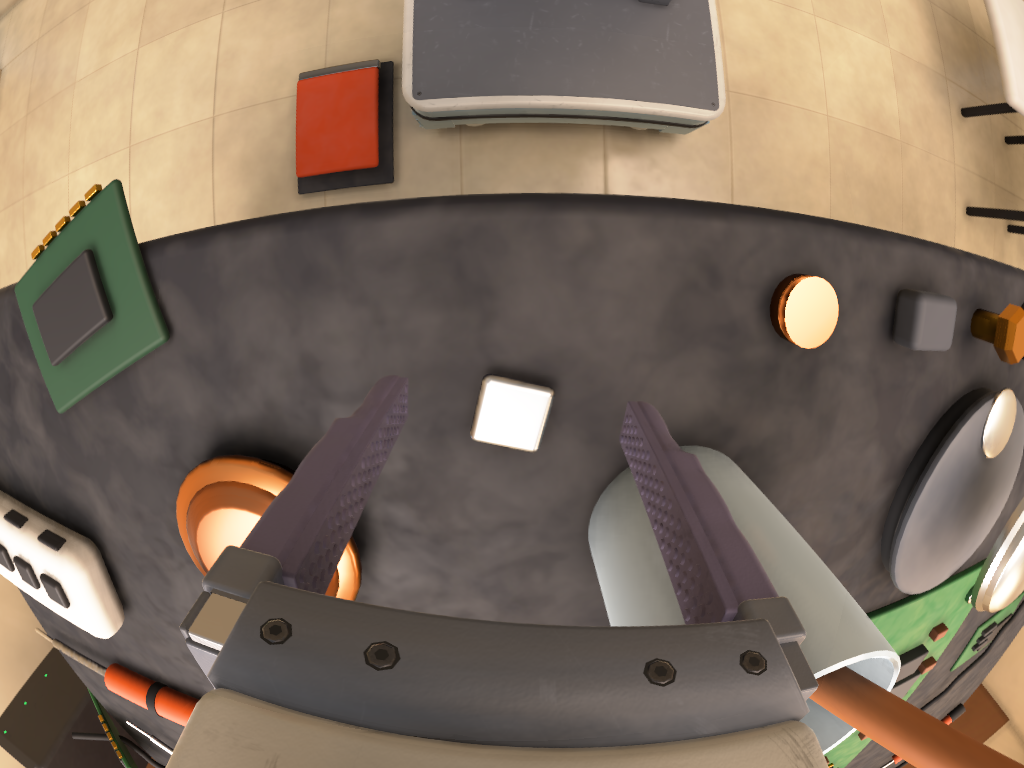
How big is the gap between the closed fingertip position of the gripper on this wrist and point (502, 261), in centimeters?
6.7

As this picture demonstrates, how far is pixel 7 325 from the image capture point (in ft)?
0.609

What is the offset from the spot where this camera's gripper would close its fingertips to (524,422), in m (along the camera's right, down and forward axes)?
(0.004, 0.008, 0.039)

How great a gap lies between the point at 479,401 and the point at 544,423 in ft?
0.103

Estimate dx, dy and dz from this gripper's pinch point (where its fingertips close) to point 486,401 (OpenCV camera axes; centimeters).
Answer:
(-1.3, -0.2, 3.5)

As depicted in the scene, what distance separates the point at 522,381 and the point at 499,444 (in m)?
0.032

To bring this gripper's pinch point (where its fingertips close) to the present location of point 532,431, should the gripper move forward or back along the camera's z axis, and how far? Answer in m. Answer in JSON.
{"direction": "forward", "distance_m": 0.040}

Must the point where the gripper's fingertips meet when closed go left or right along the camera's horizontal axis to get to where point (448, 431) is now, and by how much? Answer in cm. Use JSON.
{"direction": "left", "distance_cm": 3.2}

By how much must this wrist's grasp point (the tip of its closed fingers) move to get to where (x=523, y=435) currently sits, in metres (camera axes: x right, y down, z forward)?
(0.004, 0.014, 0.041)

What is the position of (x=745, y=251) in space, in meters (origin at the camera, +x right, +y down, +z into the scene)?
(0.111, -0.063, 0.191)

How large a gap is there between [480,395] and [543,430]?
0.034 metres

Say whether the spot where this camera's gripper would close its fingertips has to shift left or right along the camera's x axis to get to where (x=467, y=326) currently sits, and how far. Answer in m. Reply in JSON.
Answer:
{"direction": "left", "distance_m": 0.022}

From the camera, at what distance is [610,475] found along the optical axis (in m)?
0.226

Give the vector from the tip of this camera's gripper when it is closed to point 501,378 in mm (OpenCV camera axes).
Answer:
(-6, -12, 34)

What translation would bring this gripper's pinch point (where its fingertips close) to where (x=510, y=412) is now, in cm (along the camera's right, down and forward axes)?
(-0.2, 0.3, 3.7)

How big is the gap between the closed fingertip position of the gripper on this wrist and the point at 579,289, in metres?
0.065

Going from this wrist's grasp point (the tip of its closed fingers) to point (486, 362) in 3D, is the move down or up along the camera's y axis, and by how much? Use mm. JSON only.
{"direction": "up", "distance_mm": 19}

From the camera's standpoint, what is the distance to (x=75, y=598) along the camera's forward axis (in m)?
0.210

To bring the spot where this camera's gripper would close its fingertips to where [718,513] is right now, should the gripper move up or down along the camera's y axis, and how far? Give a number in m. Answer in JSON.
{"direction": "down", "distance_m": 0.023}

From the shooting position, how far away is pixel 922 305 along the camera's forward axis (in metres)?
0.176
